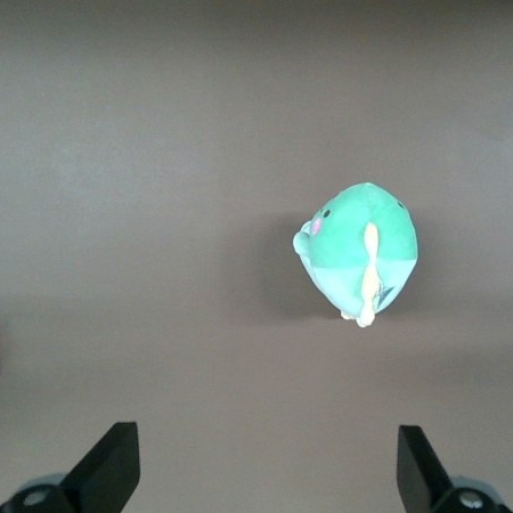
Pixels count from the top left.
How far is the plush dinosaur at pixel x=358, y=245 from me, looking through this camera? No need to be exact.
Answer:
0.39 m.
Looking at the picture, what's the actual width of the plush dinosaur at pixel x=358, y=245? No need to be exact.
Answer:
0.11 m.
